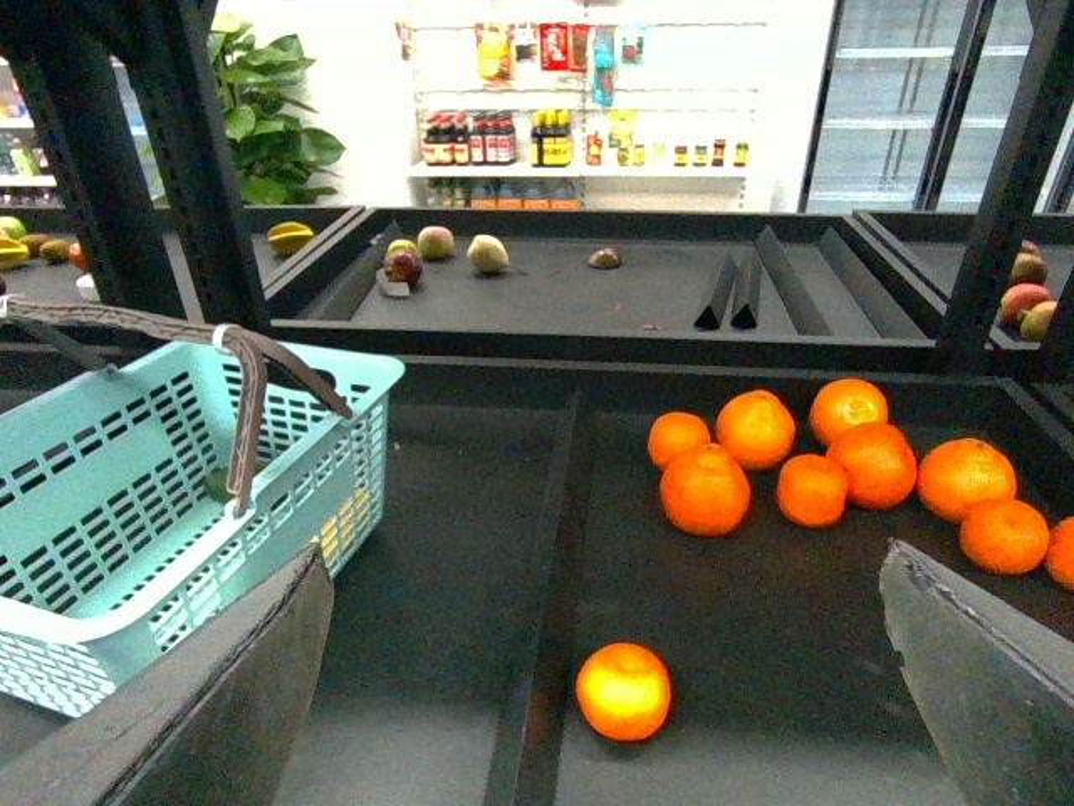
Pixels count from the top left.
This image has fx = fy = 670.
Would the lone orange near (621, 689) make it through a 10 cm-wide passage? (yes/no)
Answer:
yes
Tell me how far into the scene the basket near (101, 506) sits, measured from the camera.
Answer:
around 65.4 cm
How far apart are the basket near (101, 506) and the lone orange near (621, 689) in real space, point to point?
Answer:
around 53.0 cm
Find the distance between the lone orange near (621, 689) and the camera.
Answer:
around 51.0 cm
